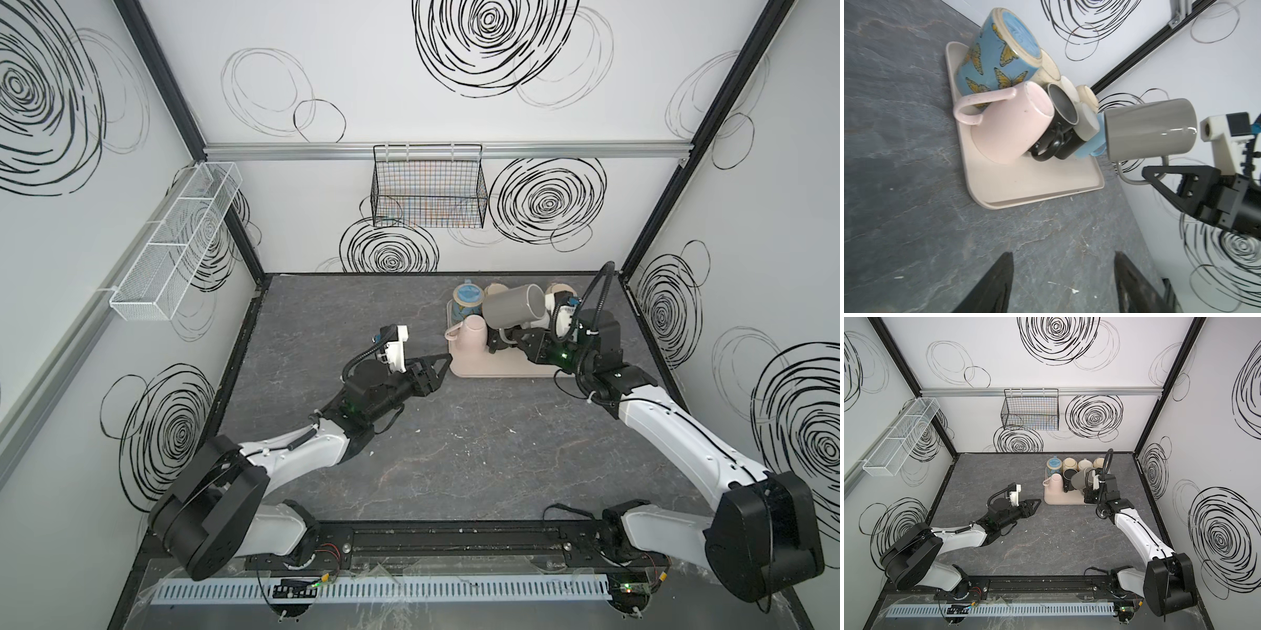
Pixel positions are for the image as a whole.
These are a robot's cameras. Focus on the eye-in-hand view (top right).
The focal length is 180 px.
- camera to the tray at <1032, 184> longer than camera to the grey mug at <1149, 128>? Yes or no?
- Yes
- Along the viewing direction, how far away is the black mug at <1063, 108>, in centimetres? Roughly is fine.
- 29 cm
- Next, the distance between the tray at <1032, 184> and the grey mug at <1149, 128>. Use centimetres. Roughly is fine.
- 20 cm
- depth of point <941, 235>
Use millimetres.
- 183 mm
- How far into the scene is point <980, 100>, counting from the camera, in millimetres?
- 215 mm
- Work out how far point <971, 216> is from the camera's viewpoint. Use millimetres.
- 211 mm
